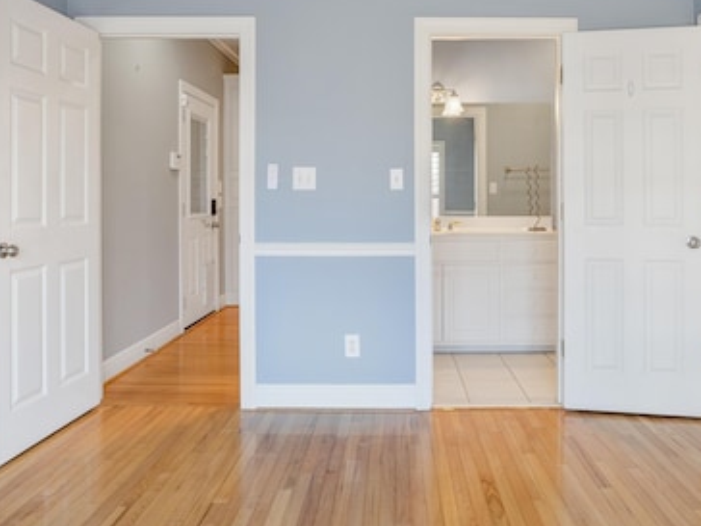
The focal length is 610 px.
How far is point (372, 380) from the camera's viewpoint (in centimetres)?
327

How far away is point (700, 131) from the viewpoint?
112 inches

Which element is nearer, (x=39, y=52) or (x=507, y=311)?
(x=39, y=52)

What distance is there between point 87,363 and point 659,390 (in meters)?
2.93

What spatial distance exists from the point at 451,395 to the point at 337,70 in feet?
6.21

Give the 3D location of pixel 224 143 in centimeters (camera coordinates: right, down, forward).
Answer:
(-129, -125, 642)

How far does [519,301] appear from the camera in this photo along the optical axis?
433 cm

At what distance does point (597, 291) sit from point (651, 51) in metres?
1.24

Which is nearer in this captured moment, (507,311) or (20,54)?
(20,54)

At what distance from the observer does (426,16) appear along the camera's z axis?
3.10 m

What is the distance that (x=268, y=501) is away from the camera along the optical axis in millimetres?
2304

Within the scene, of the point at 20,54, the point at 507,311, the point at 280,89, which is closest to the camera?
the point at 20,54

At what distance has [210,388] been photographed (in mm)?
3714

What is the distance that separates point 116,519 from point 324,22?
242 centimetres

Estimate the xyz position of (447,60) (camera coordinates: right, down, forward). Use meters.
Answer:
(0.80, -1.66, 4.86)

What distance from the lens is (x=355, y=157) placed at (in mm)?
3184

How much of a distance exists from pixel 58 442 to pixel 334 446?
4.12 ft

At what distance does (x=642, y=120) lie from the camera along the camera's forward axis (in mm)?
2901

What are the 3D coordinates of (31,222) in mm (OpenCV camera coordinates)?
(-1389, -186, 2826)

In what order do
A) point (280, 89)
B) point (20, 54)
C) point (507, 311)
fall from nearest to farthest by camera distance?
point (20, 54)
point (280, 89)
point (507, 311)

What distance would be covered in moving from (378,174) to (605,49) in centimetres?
131

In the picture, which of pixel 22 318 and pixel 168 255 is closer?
pixel 22 318

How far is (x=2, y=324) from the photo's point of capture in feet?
8.77
